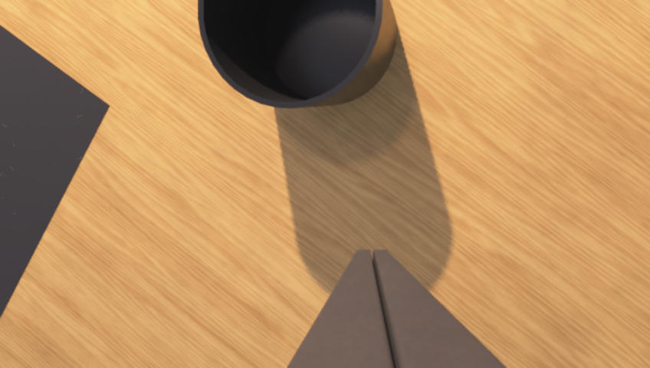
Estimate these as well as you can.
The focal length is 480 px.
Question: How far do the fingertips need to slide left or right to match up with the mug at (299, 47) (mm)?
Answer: 26 to the left

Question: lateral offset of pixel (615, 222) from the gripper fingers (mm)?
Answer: 172 to the right

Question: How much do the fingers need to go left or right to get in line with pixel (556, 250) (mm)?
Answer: 140 to the right

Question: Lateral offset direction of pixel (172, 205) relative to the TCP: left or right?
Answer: left

